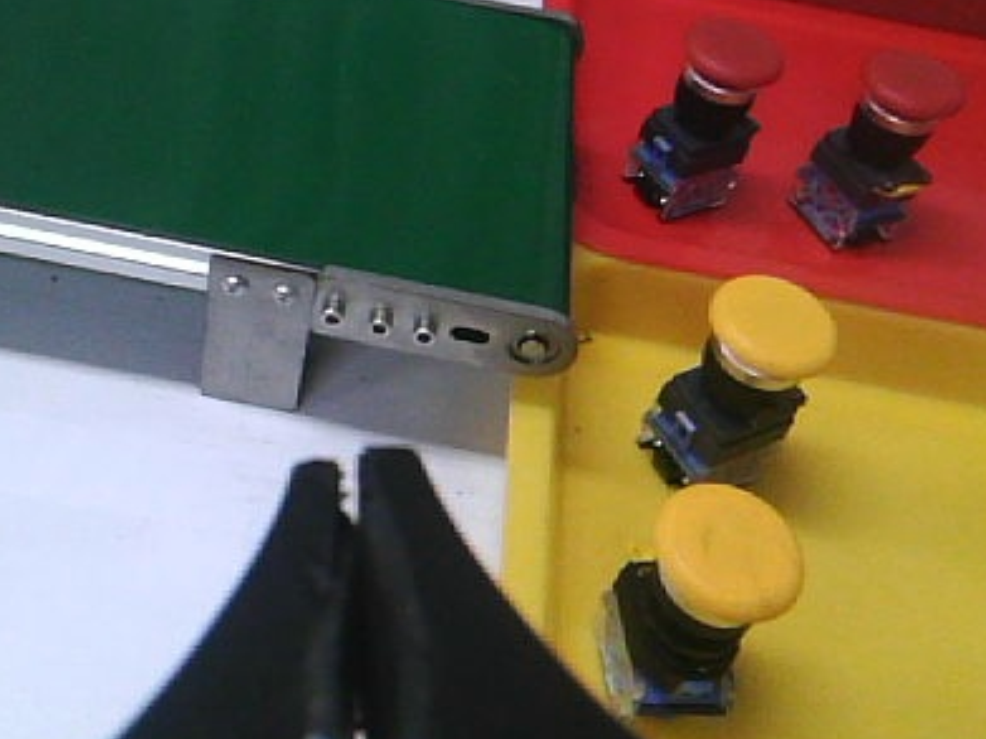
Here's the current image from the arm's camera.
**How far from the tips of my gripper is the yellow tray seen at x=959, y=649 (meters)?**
0.340 m

